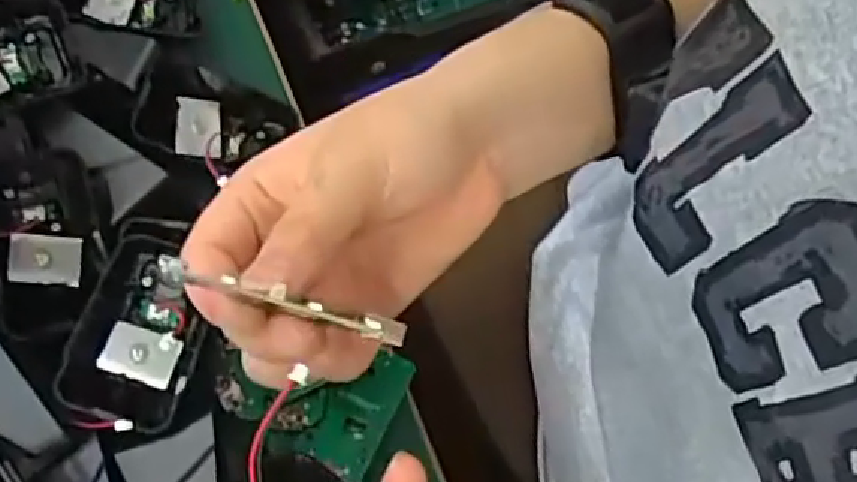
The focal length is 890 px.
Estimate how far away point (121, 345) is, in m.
0.321
